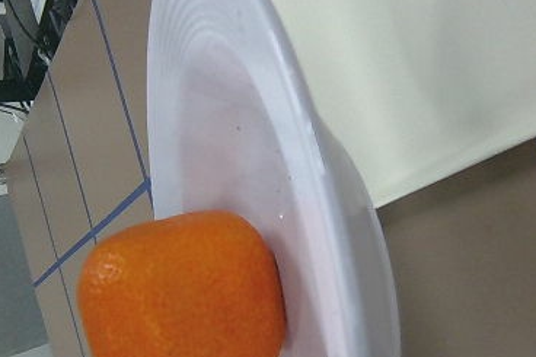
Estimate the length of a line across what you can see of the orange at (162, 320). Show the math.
True size ≈ 7.0 cm
Endpoints: (88, 338), (281, 294)
Size in pixels = sqrt((281 - 88)^2 + (338 - 294)^2) = 198 px
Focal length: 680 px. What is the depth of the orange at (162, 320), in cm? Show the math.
Distance = focal length * true size / size in pixels = 680 * 7.0 / 198 = 24.0 cm
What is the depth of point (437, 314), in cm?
38.0
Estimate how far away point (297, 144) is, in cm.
14.6
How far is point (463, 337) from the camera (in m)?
0.365
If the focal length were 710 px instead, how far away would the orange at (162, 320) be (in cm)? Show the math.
Distance = focal length * true size / size in pixels = 710 * 7.0 / 198 = 25.1 cm
